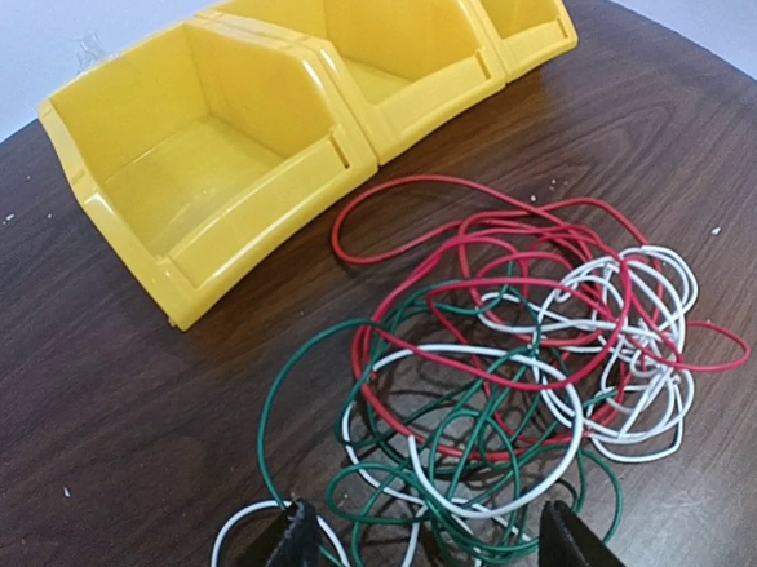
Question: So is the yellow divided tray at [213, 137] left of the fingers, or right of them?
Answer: I'd say left.

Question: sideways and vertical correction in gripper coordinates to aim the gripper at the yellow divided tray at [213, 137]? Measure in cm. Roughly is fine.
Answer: Go 15 centimeters left and 8 centimeters up.

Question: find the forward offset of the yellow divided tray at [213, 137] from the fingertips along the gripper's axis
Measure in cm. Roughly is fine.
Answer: Around 21 centimeters forward.

